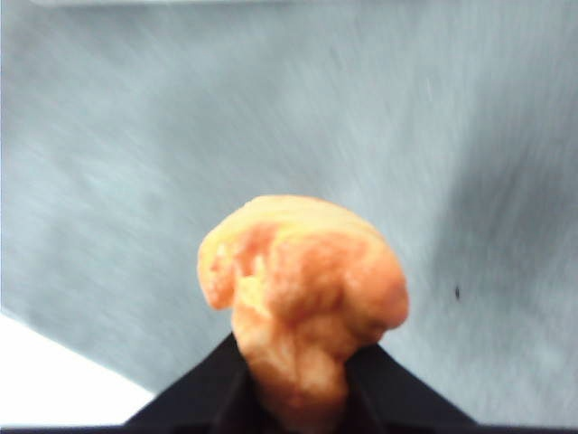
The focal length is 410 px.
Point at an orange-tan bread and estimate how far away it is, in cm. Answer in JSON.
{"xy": [310, 278], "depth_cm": 8.0}
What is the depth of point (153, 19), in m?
0.352
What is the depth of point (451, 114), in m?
0.244
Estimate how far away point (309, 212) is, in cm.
9.9
